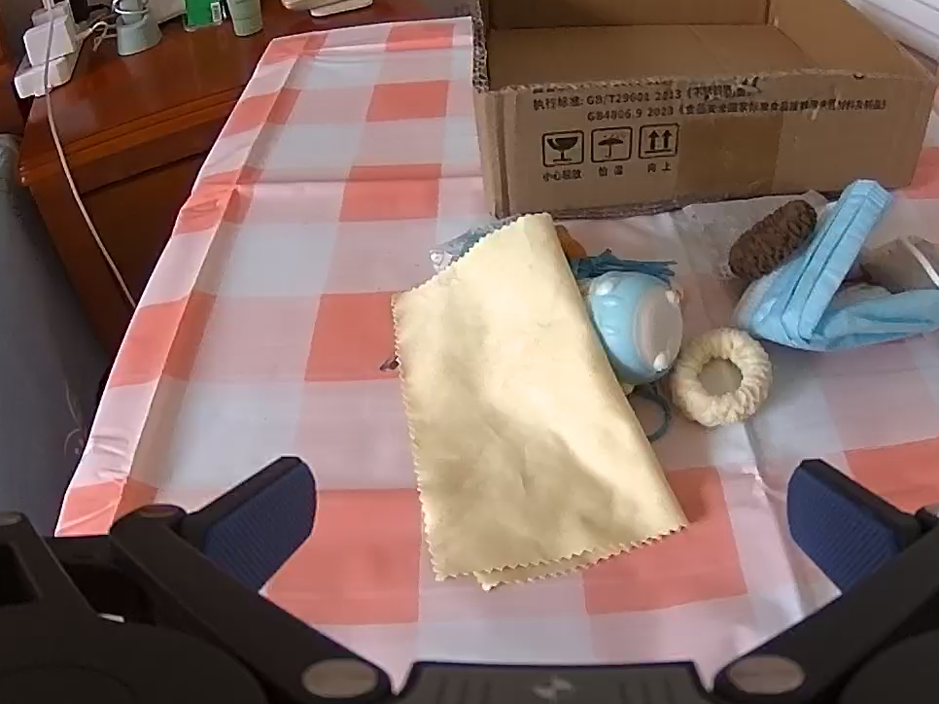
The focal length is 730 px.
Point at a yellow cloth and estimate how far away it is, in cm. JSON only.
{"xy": [537, 467], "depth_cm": 27.0}
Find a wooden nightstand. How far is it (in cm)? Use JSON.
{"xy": [136, 121], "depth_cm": 60.7}
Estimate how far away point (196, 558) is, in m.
0.08
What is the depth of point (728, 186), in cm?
38.4
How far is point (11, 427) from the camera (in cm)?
44.7
